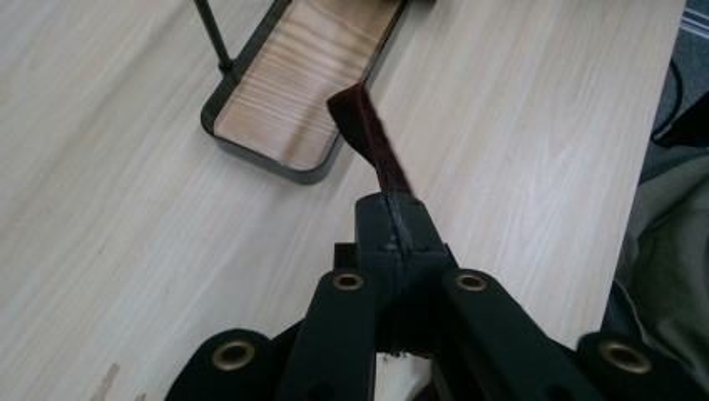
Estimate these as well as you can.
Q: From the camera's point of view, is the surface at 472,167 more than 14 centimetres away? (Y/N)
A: Y
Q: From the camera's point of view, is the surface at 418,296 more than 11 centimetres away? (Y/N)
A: N
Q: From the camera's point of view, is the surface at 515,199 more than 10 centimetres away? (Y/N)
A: Y
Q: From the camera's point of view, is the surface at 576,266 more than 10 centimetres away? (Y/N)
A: Y
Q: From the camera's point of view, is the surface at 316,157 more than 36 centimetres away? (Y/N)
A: N
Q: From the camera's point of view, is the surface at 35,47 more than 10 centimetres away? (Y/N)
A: Y
